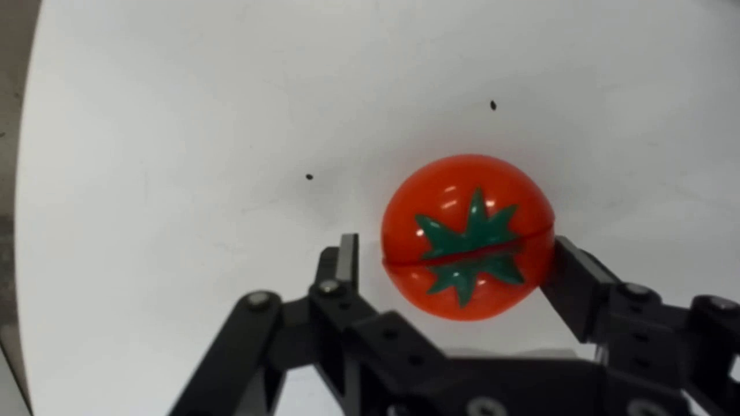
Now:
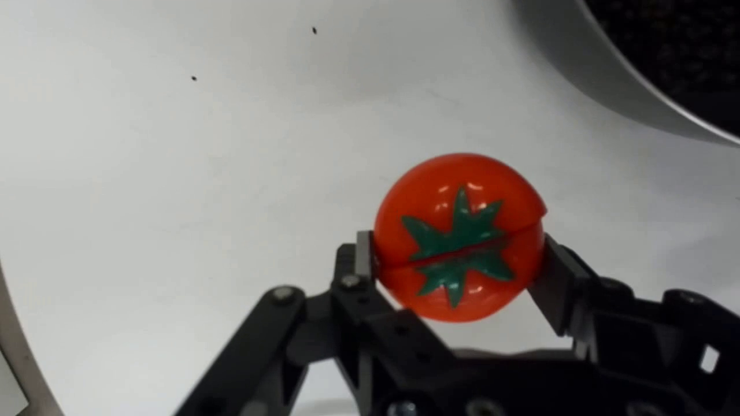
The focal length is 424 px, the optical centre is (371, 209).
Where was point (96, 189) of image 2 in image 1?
[166, 325]
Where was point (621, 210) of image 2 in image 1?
out of view
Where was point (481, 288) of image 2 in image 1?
moved
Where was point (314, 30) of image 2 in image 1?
[492, 107]
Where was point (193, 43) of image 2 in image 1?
[312, 130]
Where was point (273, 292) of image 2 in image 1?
on the gripper
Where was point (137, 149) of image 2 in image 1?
[226, 274]
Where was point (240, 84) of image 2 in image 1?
[377, 184]
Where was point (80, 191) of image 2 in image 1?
[145, 328]
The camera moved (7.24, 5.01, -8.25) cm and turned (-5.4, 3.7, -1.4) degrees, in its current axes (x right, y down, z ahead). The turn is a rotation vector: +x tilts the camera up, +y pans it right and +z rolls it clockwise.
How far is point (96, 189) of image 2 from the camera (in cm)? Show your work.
Match in image 1: (166, 325)
Lens distortion: small
Corrected for the turn = (166, 325) rotated by (5.4, -3.7, 1.4) degrees = (133, 281)
Shift in y = 281 - 189 = 92 px
Pixels from centre = 281 - 209 = 72 px
Depth = (focal length * move down - pixels from centre * move ahead) / shift = (424 * 5.01 - 72 * (-8.25)) / 92 = (2124.24 - (-594)) / 92 = 2718.24 / 92 = 29.5 cm
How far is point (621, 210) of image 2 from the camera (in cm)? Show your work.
Match in image 1: out of view, so can't triangulate
Depth ≈ 26.3 cm
